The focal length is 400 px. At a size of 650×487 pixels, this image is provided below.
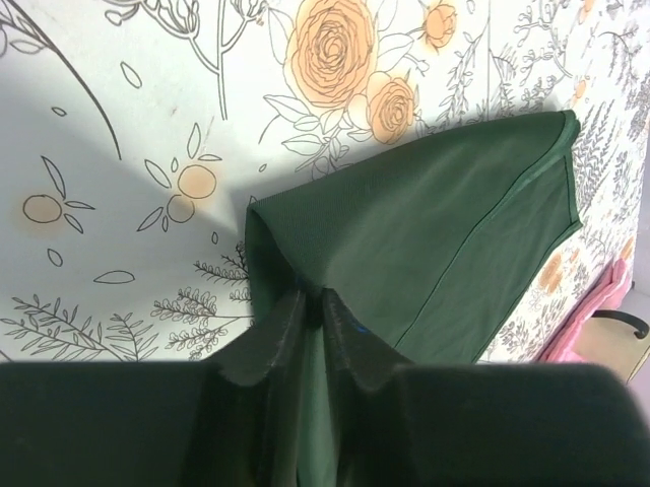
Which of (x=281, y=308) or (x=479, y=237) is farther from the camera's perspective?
(x=479, y=237)

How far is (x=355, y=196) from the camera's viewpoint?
164 millimetres

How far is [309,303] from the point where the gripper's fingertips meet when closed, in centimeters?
0.6

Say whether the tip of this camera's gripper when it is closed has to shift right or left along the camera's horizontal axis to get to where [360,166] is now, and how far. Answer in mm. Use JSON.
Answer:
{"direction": "right", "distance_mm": 19}

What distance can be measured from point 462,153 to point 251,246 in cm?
11.8

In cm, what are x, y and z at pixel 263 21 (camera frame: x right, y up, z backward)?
(-1.6, 6.7, -11.7)

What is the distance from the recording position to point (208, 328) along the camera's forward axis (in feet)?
0.506

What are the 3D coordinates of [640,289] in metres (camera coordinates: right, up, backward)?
(0.650, -0.085, -0.791)

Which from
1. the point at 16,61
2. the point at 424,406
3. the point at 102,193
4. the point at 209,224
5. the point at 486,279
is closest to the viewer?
the point at 424,406

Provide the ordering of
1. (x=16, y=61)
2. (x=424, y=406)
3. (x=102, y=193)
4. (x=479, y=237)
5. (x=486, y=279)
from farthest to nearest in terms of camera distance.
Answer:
(x=486, y=279), (x=479, y=237), (x=102, y=193), (x=16, y=61), (x=424, y=406)

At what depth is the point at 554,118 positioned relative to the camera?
239 millimetres

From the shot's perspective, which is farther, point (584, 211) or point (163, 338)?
point (584, 211)

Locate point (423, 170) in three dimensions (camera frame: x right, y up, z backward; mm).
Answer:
(48, 35, -182)

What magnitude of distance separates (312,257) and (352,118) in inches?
2.21

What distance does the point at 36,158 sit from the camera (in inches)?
3.83

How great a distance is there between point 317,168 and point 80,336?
99mm

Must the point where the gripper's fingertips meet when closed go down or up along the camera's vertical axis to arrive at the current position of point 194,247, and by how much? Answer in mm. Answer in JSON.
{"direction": "up", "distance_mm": 18}

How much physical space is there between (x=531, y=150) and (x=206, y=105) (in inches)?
8.17

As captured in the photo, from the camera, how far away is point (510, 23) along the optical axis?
18.9 centimetres

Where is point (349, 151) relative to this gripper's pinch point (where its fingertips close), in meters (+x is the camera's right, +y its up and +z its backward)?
(0.015, 0.057, -0.011)

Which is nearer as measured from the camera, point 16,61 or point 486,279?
point 16,61

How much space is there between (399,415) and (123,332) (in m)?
0.122

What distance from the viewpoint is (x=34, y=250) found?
105 millimetres

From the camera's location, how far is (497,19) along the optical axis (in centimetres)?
18.2

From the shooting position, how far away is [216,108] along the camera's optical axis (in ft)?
0.393

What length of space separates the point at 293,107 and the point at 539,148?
7.35 inches

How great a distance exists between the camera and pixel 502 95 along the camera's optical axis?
21.1 centimetres
